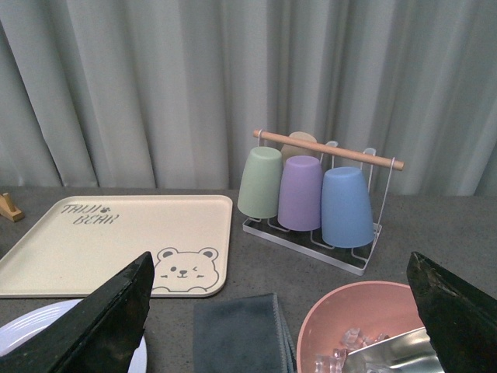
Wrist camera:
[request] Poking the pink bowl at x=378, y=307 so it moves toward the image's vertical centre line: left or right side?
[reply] right
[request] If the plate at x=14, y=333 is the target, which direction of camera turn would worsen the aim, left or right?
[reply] right
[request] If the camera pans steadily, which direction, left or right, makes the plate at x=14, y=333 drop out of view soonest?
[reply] right
